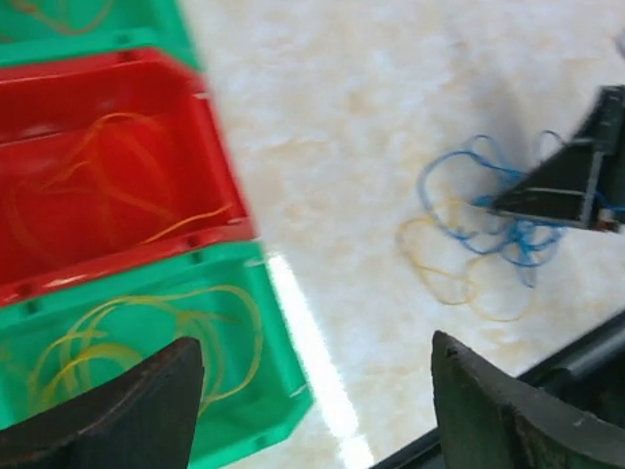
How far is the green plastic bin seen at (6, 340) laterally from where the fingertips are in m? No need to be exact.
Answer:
0.17 m left
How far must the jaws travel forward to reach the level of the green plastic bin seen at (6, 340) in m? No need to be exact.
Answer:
0.08 m
